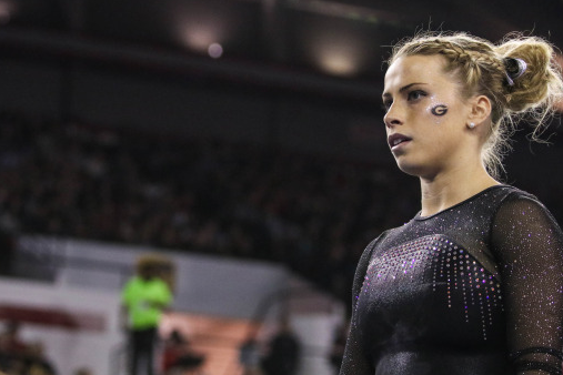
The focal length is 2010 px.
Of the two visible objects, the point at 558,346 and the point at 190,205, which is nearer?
the point at 558,346

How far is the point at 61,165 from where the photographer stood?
120 feet

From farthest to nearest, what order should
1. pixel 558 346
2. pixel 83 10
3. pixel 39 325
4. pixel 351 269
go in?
pixel 83 10 → pixel 351 269 → pixel 39 325 → pixel 558 346

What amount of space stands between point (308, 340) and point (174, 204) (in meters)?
6.35

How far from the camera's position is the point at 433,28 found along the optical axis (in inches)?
1762

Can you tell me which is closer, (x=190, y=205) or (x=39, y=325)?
(x=39, y=325)

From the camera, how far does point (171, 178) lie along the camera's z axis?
4065 cm

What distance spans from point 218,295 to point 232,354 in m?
1.09

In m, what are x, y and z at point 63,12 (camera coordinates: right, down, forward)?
(-4.72, -3.79, 43.61)

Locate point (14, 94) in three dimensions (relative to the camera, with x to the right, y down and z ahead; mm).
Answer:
(-5988, -2083, 45188)

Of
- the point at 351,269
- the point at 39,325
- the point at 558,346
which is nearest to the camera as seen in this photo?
the point at 558,346

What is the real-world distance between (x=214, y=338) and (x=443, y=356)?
31.5 meters

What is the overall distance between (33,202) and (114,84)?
46.2ft

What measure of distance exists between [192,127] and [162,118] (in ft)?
2.65

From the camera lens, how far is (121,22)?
44233 mm

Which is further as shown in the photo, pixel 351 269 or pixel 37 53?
pixel 37 53

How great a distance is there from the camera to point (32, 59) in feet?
149

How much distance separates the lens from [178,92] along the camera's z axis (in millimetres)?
47383

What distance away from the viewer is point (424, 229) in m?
4.27

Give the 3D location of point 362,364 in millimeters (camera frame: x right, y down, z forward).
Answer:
(178, 389, 4416)

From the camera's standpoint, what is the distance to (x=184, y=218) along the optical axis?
3621 centimetres

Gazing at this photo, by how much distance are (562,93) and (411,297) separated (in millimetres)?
644

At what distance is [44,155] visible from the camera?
37745mm
